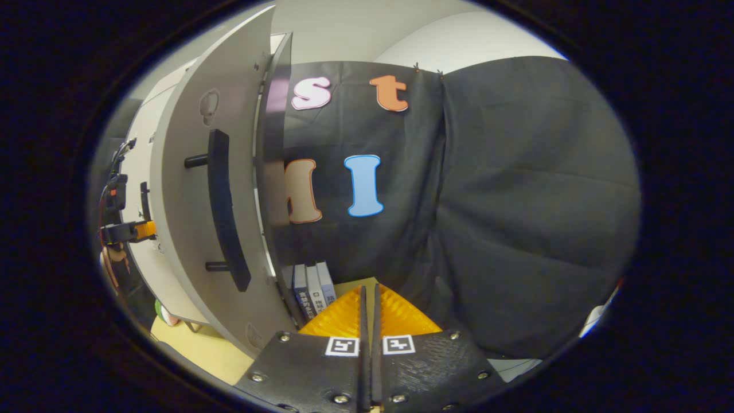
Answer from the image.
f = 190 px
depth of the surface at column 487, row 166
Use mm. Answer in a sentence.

In this image, the depth of the surface at column 487, row 166 is roughly 681 mm.

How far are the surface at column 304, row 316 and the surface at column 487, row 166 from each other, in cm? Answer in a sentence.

The surface at column 487, row 166 lies at a distance from the surface at column 304, row 316 of about 94.1 cm.

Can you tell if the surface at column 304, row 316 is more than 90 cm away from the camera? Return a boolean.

false

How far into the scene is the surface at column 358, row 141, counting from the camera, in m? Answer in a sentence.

Measured from the camera, the surface at column 358, row 141 is 0.779 m away.

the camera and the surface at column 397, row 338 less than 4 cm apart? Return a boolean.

false

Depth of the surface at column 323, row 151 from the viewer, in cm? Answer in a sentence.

The distance between the lens and the surface at column 323, row 151 is 74.7 cm.

